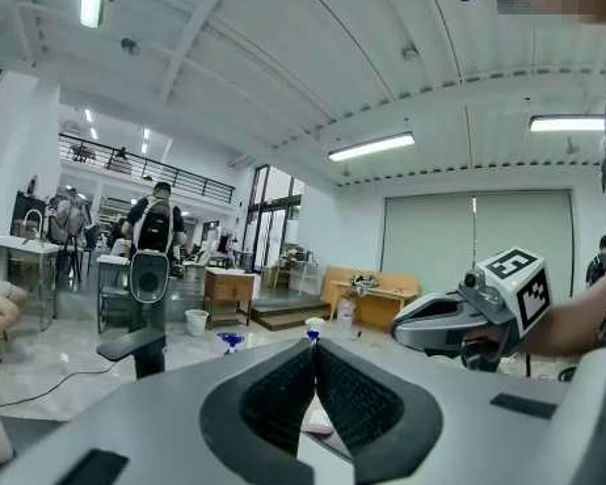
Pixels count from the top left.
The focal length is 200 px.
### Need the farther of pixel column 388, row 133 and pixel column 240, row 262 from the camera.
My answer is pixel column 240, row 262.

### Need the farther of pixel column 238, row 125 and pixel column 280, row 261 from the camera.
My answer is pixel column 280, row 261.

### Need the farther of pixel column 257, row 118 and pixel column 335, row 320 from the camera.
My answer is pixel column 335, row 320.

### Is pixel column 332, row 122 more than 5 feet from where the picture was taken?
yes

